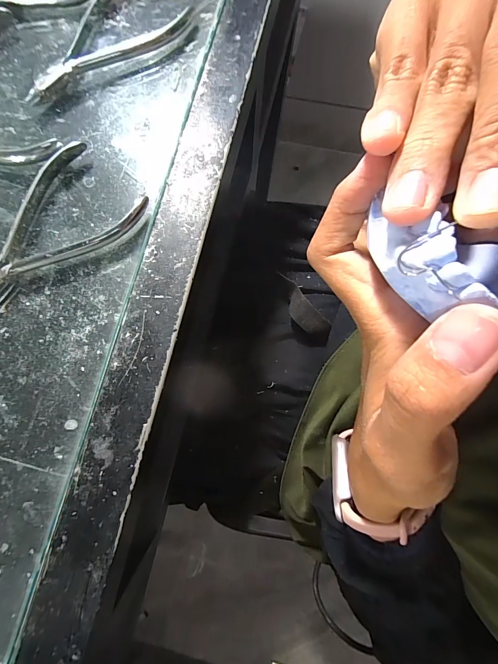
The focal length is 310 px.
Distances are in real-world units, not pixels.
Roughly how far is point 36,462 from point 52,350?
59 mm

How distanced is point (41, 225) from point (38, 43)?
0.137m

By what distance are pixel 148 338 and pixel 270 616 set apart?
3.408ft

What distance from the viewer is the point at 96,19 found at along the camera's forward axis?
19.9 centimetres

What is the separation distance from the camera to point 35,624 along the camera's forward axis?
0.475ft

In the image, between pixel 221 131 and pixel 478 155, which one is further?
pixel 221 131

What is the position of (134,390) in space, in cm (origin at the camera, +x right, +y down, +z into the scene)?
(-6.3, 3.2, 16.6)

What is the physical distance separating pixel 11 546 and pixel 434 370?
203mm

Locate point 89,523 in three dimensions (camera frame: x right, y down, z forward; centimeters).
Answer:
(-8.1, 9.7, 15.4)

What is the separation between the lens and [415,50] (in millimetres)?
99

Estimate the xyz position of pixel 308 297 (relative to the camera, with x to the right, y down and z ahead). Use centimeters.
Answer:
(5.9, -3.6, 31.8)

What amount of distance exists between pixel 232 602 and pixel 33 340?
3.356ft

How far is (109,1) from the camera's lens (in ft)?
0.663

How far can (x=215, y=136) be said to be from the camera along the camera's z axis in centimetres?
19.3

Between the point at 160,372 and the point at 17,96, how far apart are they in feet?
0.676

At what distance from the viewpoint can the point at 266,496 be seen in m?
0.369

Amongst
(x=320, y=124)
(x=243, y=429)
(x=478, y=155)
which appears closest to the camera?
(x=478, y=155)

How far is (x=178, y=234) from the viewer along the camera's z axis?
18.2 centimetres

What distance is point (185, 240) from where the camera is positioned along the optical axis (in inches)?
7.13

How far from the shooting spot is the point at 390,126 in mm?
88

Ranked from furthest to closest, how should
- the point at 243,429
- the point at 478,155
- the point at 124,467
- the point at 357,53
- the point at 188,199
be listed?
1. the point at 357,53
2. the point at 243,429
3. the point at 188,199
4. the point at 124,467
5. the point at 478,155

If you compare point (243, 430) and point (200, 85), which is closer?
point (200, 85)

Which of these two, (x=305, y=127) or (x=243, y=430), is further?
(x=305, y=127)
